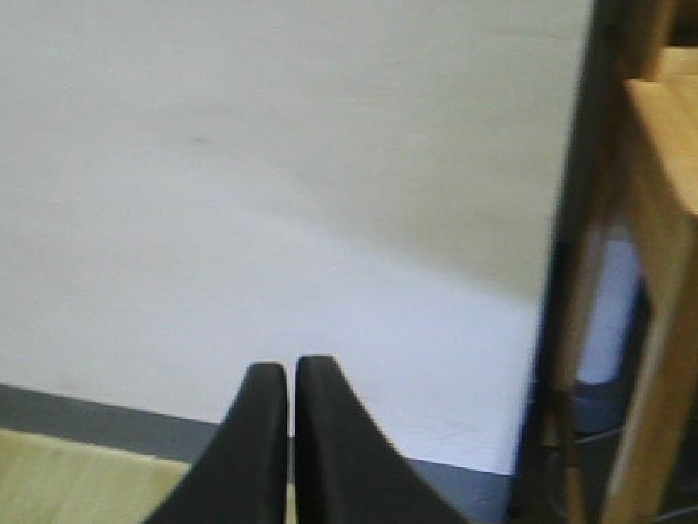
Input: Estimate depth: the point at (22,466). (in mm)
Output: approx. 1288 mm
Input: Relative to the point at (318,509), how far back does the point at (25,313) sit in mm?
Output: approx. 1107 mm
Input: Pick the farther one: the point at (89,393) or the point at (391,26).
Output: the point at (89,393)
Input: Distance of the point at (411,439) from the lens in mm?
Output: approx. 1171 mm
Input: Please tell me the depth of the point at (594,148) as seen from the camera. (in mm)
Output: approx. 1156 mm
